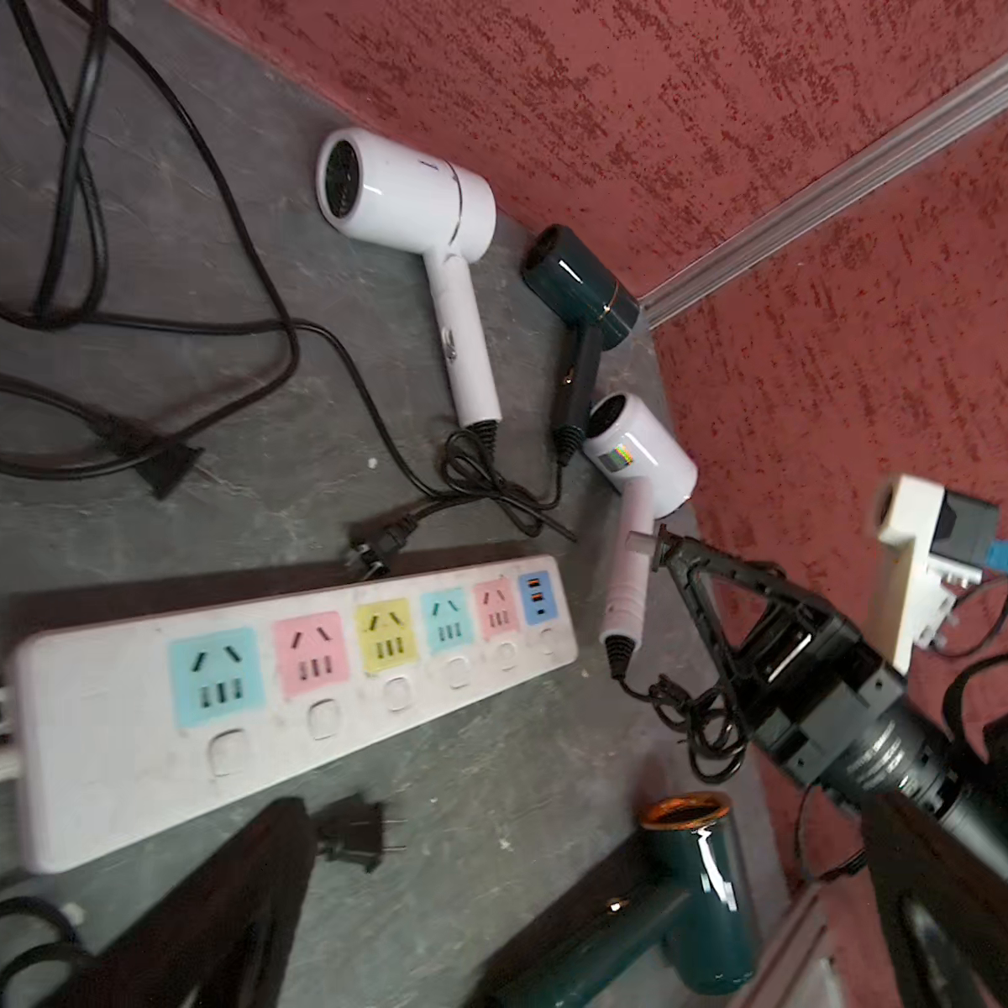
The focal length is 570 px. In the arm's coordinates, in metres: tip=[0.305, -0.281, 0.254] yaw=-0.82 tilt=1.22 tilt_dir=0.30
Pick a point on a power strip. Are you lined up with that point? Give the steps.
Power strip: pixel (175, 711)
Spot straight below the gripper: (131, 847)
Offset right in the image ≈ -0.009 m (as if seen from straight overhead; perspective puts the point's pixel right of the landing spot)
Offset up in the image ≈ 0.045 m
Image right, in the arm's axes = (cos(yaw), sin(yaw)) = (cos(-0.82), sin(-0.82)) = (0.682, -0.731)
Image up, in the arm's axes = (-sin(yaw), cos(yaw)) = (0.731, 0.682)
Move = offset right · image right + offset up · image up = -0.009 · (0.682, -0.731) + 0.045 · (0.731, 0.682) = (0.027, 0.037) m
Goal = tip + move = (0.305, -0.281) + (0.027, 0.037) = (0.332, -0.244) m
Length of the move = √(0.027² + 0.037²) = 0.046 m
Lined up (within 0.02 m)? 0.046 ≥ 0.02, so no
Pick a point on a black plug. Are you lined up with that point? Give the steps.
Black plug: pixel (349, 827)
Spot straight below the gripper: (131, 847)
Offset right in the image ≈ 0.085 m
Offset up in the image ≈ 0.009 m
Image right, in the arm's axes = (cos(yaw), sin(yaw)) = (cos(-0.82), sin(-0.82)) = (0.682, -0.731)
Image up, in the arm's axes = (-sin(yaw), cos(yaw)) = (0.731, 0.682)
Move = offset right · image right + offset up · image up = 0.085 · (0.682, -0.731) + 0.009 · (0.731, 0.682) = (0.065, -0.056) m
Goal = tip + move = (0.305, -0.281) + (0.065, -0.056) = (0.370, -0.337) m
Length of the move = √(0.065² + (-0.056)²) = 0.086 m
Lined up (within 0.02 m)? 0.086 ≥ 0.02, so no
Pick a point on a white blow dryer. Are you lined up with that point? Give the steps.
White blow dryer: pixel (399, 197)
Spot straight below the gripper: (131, 847)
Offset right in the image ≈ 0.014 m
Offset up in the image ≈ 0.363 m
Image right, in the arm's axes = (cos(yaw), sin(yaw)) = (cos(-0.82), sin(-0.82)) = (0.682, -0.731)
Image up, in the arm's axes = (-sin(yaw), cos(yaw)) = (0.731, 0.682)
Move = offset right · image right + offset up · image up = 0.014 · (0.682, -0.731) + 0.363 · (0.731, 0.682) = (0.275, 0.237) m
Goal = tip + move = (0.305, -0.281) + (0.275, 0.237) = (0.580, -0.044) m
Length of the move = √(0.275² + 0.237²) = 0.363 m
Lined up (within 0.02 m)? 0.363 ≥ 0.02, so no
